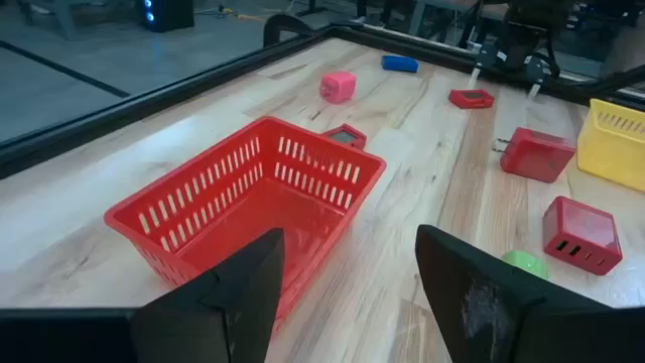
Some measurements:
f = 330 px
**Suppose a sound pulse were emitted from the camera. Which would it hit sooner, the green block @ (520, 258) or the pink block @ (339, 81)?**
the green block

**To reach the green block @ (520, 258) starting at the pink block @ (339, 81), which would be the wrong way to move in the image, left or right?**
left

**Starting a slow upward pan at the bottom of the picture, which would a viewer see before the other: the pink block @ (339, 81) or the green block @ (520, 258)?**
the green block

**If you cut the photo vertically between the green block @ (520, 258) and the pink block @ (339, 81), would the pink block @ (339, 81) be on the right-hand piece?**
no

